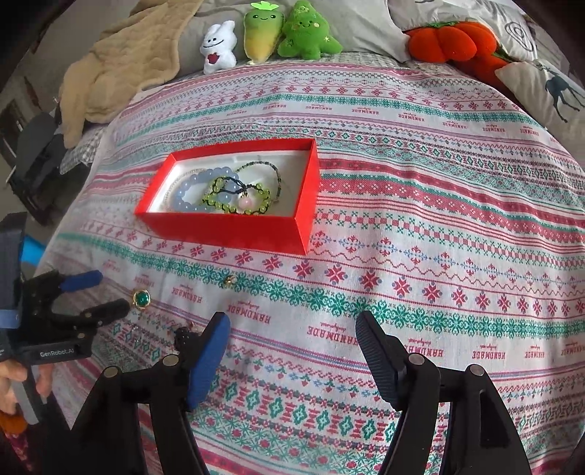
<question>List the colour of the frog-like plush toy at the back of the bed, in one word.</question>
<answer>Green</answer>
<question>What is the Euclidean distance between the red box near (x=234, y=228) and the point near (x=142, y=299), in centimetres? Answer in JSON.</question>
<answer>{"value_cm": 14.1}</answer>
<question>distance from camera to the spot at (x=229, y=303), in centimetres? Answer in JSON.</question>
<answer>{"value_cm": 18.8}</answer>
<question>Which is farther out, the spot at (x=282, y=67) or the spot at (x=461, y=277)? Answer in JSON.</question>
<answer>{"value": "spot at (x=282, y=67)"}</answer>
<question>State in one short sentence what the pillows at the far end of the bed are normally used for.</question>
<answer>They support a person's head while resting or sleeping.</answer>
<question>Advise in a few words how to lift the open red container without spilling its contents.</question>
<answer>Keep it level and lift gently.</answer>
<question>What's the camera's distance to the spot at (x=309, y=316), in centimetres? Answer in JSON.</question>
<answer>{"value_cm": 17.0}</answer>
